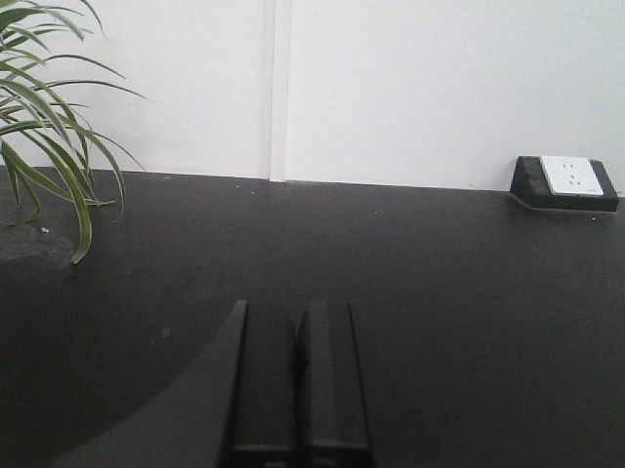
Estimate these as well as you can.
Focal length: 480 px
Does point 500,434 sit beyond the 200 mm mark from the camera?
Yes.
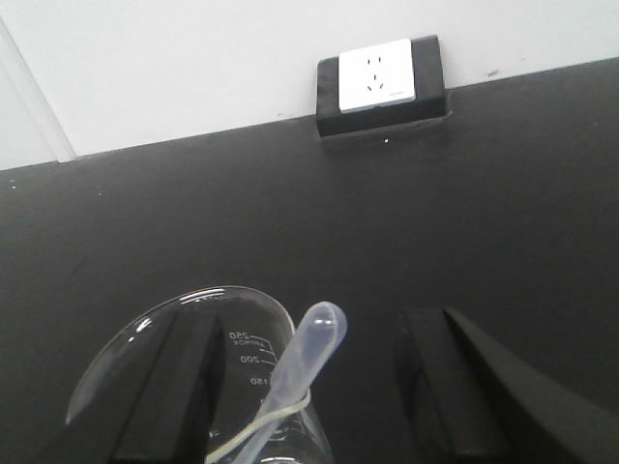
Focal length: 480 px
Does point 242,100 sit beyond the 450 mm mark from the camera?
Yes.
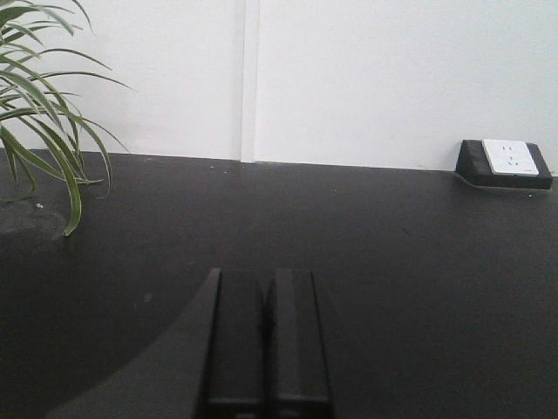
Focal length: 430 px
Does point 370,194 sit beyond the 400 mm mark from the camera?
Yes.
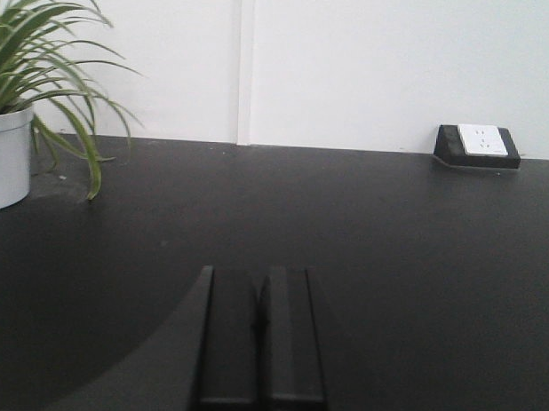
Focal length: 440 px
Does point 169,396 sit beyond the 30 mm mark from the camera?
Yes.
